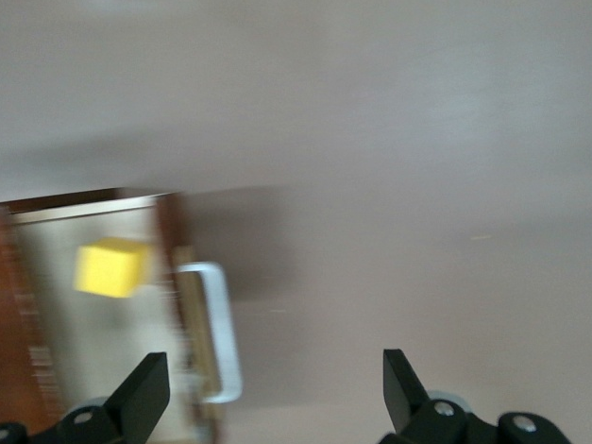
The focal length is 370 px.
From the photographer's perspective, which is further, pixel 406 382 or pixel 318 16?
pixel 318 16

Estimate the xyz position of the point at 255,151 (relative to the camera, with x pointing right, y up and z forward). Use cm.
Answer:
(-5.7, 10.0, 52.1)

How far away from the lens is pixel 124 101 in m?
0.520

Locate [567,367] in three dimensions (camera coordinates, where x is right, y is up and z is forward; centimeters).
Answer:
(41.5, -22.1, 54.5)

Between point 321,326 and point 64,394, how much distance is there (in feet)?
1.118

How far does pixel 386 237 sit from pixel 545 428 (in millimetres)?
444

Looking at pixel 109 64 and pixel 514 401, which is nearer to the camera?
pixel 109 64

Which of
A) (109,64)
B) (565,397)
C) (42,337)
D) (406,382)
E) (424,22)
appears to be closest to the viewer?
(406,382)

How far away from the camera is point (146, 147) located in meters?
0.528

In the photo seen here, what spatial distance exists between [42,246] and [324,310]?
376 millimetres

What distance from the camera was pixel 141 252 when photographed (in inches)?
16.07

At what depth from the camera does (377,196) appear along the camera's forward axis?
0.522 meters

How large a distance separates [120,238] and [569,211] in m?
0.600

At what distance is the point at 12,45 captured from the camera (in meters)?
0.519

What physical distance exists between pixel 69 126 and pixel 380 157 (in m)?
0.450

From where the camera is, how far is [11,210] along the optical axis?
344 mm

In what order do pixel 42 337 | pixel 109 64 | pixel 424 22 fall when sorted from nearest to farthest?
pixel 42 337 < pixel 424 22 < pixel 109 64

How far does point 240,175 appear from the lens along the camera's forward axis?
0.527m

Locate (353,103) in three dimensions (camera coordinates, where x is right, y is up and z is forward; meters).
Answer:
(0.080, 0.163, 0.503)

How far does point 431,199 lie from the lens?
1.698ft

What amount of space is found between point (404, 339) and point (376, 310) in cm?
6.5

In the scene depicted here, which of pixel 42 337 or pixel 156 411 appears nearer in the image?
pixel 156 411

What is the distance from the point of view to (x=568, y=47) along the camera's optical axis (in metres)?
0.473
